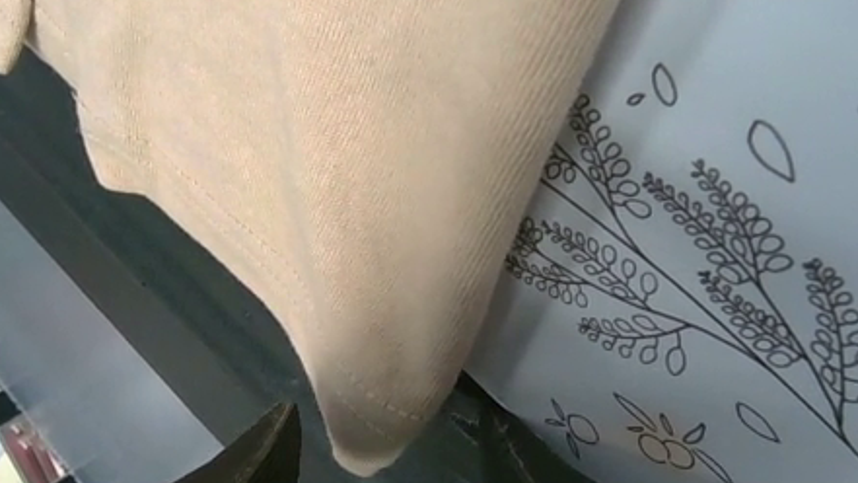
**Question:** The distance from the gripper fingertips to the tan cloth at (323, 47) is what (cm)? Roughly is fine. Answer in a sentence.
**Answer:** The fingertips are 7 centimetres from the tan cloth.

